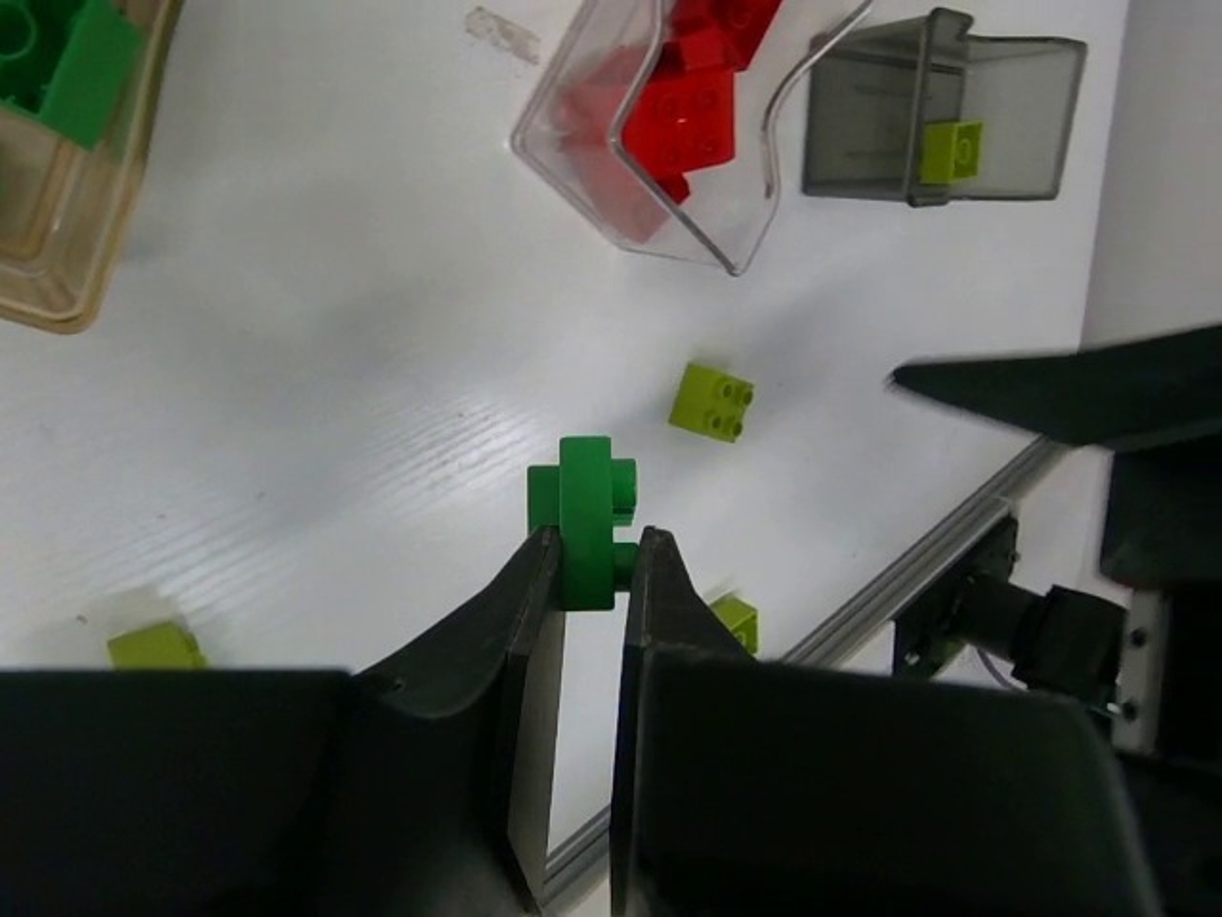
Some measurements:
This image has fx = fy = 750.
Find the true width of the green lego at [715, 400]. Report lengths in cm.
3.4 centimeters or so.
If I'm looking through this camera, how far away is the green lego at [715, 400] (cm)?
That's 35.9 centimeters.
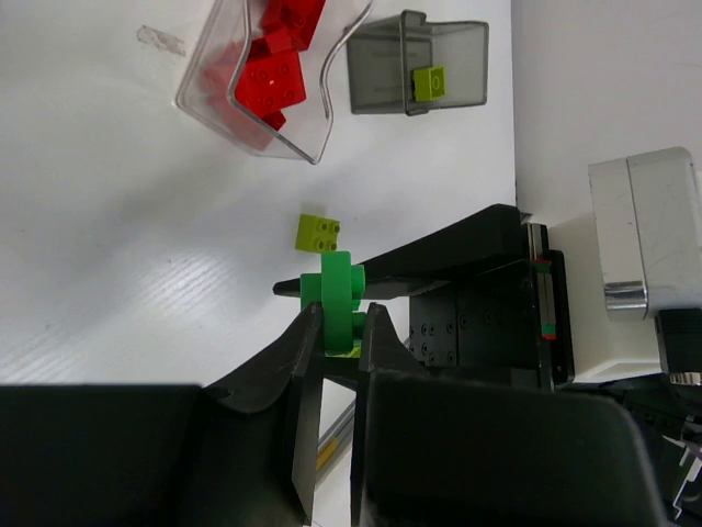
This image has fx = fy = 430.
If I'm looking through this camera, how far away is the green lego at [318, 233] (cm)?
That's 37.0 centimeters.
